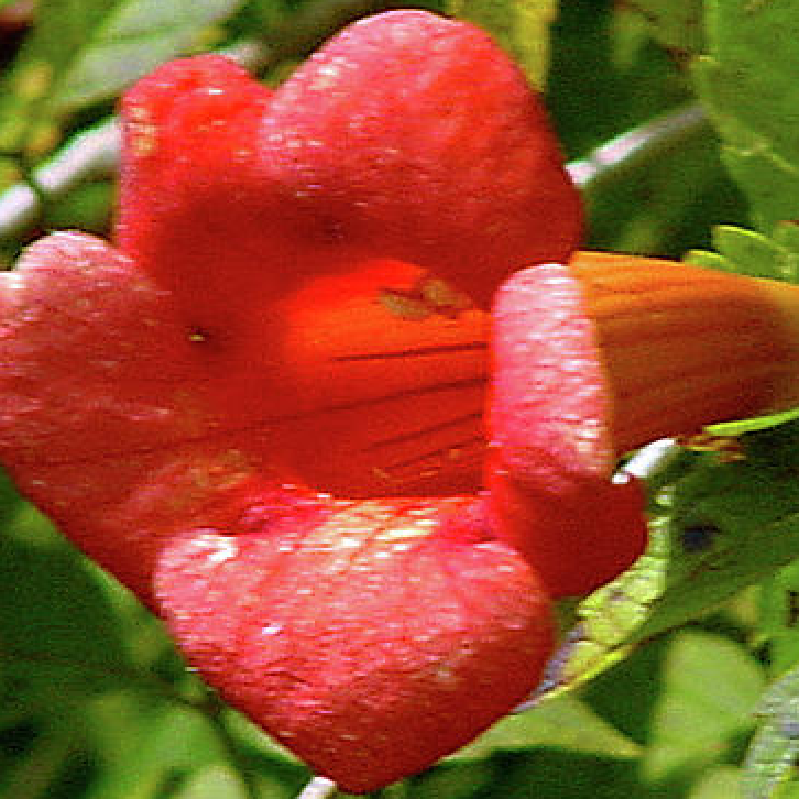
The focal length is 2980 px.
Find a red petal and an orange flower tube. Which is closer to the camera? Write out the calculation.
Red petal: pixel (359, 628), depth ≈ 18.0 cm
Orange flower tube: pixel (386, 381), depth ≈ 21.1 cm
Compare the depths: 18.0 < 21.1
Answer: red petal
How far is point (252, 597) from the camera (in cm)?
18.7
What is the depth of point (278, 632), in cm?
18.3
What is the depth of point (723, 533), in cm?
19.8
